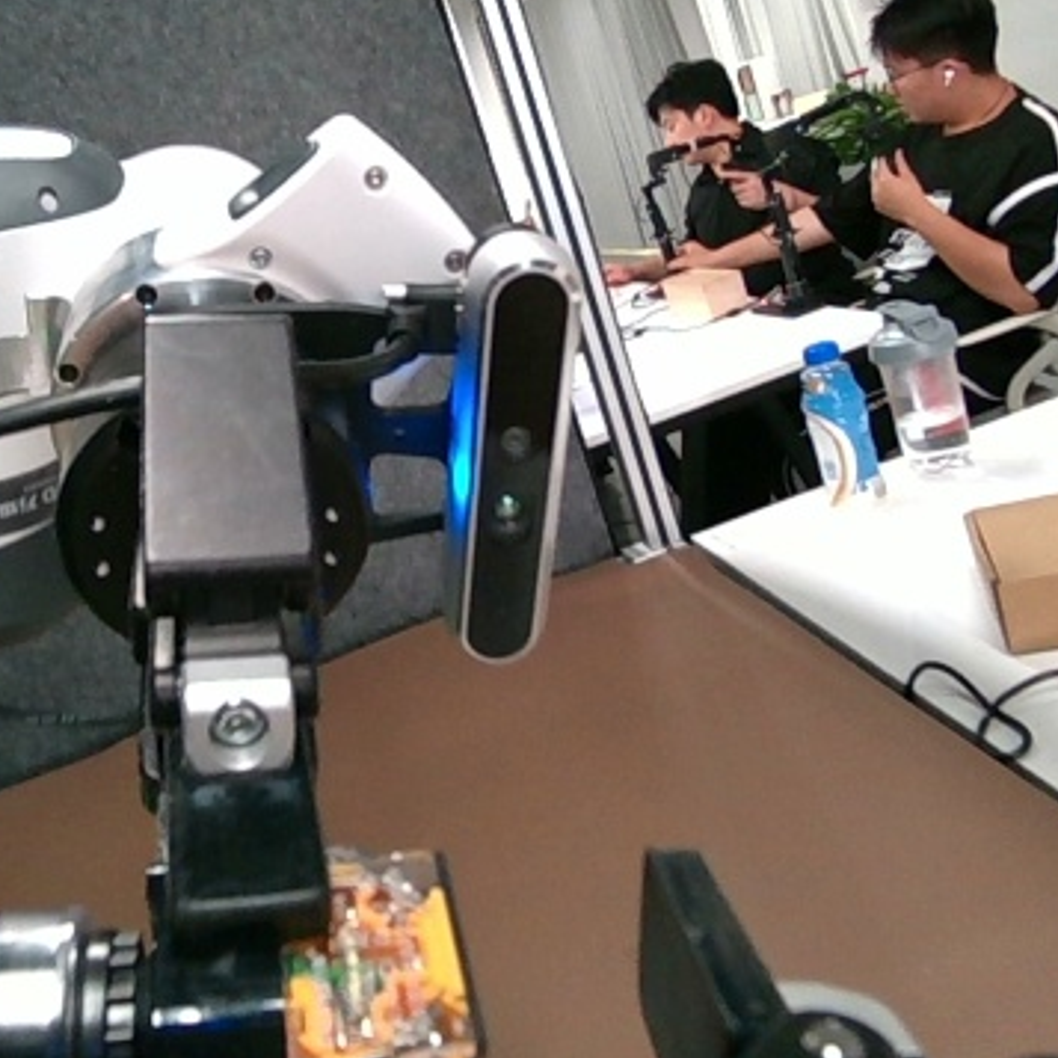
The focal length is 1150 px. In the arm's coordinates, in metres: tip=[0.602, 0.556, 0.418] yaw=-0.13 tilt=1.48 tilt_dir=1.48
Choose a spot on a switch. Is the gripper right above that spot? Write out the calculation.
Switch: at (374, 1000)
Going straight down, the gripper lands at: (320, 884)
Offset right in the image ≈ 0.004 m
Offset up in the image ≈ -0.009 m
Image right, in the arm's axes = (cos(yaw), sin(yaw)) = (cos(-0.13), sin(-0.13)) = (0.992, -0.130)
Image up, in the arm's axes = (-sin(yaw), cos(yaw)) = (0.130, 0.992)
Move = offset right × image right + offset up × image up = 0.004 × (0.992, -0.130) + (-0.009) × (0.130, 0.992) = (0.003, -0.009) m
Goal = tip + move = (0.602, 0.556) + (0.003, -0.009) = (0.605, 0.547) m
Length of the move = √(0.003² + (-0.009)²) = 0.009 m
Lined up (within 0.02 m)? 0.009 < 0.02, so yes
